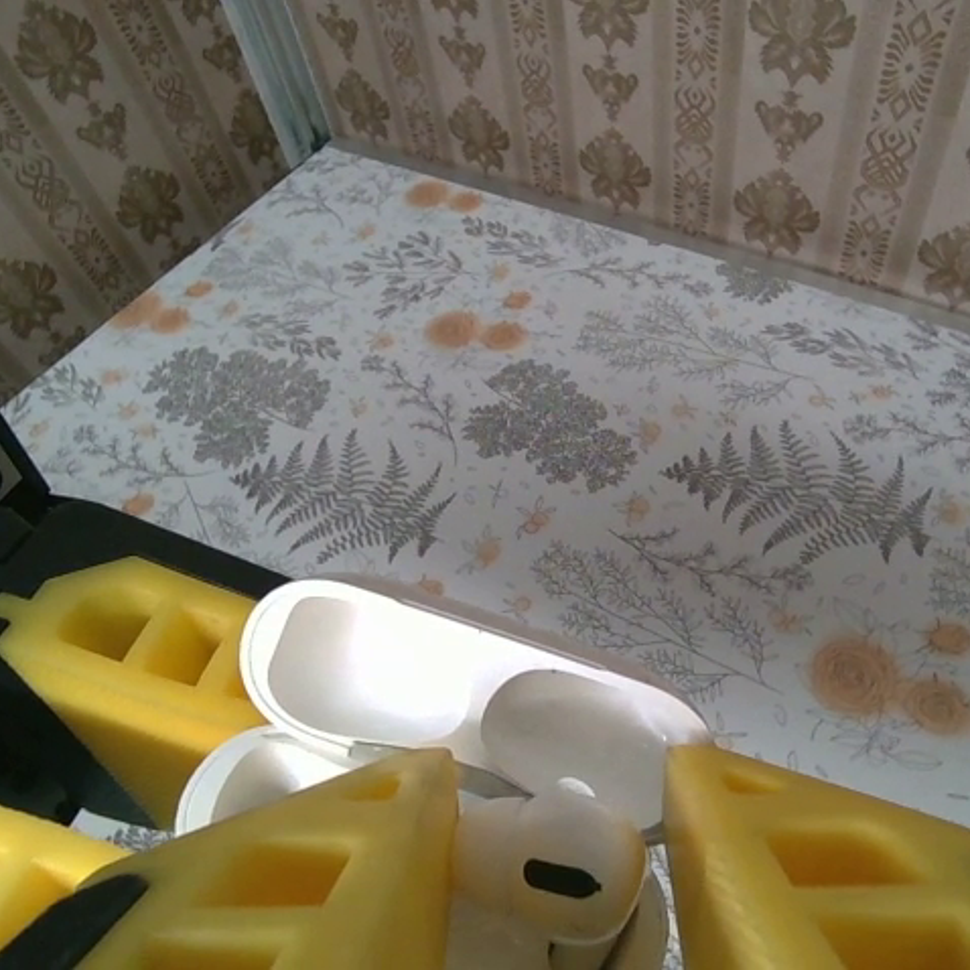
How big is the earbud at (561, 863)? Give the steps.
Real span ≈ 2.0 cm
Opposite edges: (464, 816), (635, 899)
Span in pixels = √((635 - 464)² + (899 - 816)²) = 190 px
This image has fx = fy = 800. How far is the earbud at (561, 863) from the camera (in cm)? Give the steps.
Distance from the camera = focal length × real span / span in pixels = 800 × 2.0 / 190 = 8.4 cm
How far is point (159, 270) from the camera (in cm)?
75.8
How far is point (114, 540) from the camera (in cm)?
11.4
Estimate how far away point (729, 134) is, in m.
0.576
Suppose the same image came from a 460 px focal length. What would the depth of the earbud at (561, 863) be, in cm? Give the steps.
Distance from the camera = focal length × real span / span in pixels = 460 × 2.0 / 190 = 4.8 cm
